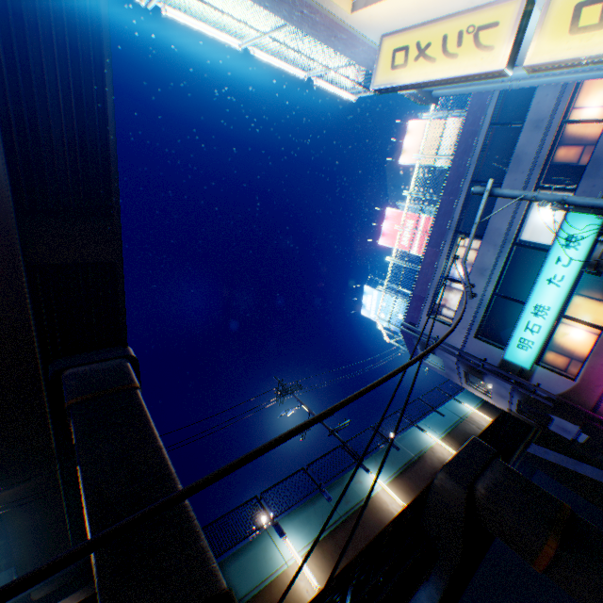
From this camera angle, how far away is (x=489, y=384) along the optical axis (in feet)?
62.1

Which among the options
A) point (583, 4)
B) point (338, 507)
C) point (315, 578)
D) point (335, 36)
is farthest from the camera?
point (338, 507)

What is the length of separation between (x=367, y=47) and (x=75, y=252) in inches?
651

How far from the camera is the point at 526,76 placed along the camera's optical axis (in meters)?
5.82

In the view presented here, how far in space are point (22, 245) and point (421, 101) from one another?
1784 cm

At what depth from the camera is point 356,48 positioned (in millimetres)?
6652

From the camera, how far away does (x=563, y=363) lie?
14.8 metres

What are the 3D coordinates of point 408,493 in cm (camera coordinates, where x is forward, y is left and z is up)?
(1370, -486, -871)

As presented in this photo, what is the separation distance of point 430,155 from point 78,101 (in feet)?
61.3

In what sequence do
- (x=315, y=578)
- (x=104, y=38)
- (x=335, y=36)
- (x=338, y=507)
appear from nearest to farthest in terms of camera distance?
(x=335, y=36) < (x=315, y=578) < (x=338, y=507) < (x=104, y=38)

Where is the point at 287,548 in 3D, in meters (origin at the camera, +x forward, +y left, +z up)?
(10.82, 0.49, -8.88)

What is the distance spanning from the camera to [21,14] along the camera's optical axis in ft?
39.8

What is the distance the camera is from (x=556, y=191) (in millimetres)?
14273

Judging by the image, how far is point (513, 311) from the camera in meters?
16.2

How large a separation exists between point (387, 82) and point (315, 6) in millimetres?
1816

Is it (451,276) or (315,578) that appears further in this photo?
(451,276)

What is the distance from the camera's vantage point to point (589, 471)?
3525 centimetres

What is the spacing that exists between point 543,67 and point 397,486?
15340 mm

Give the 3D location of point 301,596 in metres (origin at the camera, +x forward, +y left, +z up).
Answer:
(9.64, 0.02, -9.44)

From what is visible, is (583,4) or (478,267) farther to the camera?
(478,267)

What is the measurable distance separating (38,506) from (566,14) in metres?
28.8

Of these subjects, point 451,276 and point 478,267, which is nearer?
point 478,267

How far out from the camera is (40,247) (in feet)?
48.6
